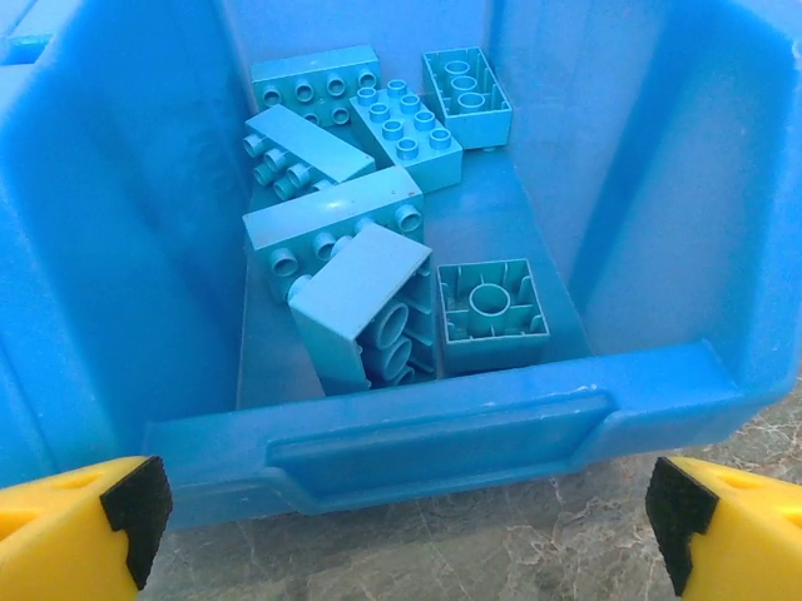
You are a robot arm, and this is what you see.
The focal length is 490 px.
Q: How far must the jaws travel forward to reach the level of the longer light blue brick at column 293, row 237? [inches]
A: 3.6 in
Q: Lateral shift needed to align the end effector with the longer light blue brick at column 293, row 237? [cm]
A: 3.9 cm left
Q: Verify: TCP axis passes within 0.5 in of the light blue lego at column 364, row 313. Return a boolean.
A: false
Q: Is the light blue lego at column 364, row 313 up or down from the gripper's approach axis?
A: up
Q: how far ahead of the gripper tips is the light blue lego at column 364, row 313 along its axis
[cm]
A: 2.6 cm
